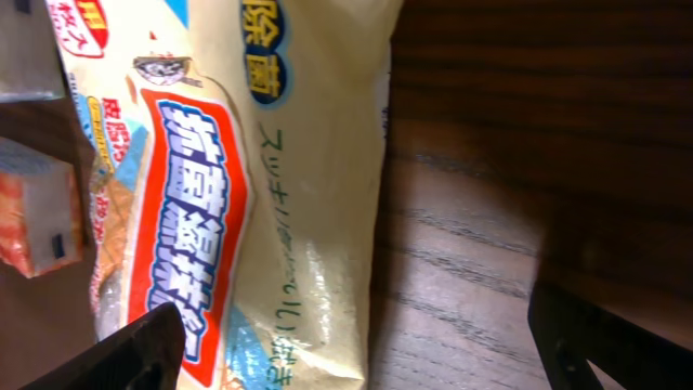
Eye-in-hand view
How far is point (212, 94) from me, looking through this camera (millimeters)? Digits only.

83

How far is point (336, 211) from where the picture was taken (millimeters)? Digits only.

80

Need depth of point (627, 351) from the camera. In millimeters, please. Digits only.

63

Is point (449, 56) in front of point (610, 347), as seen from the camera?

no

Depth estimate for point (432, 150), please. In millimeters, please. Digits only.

100

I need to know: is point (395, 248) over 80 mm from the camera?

yes

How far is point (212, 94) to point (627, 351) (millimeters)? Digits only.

99

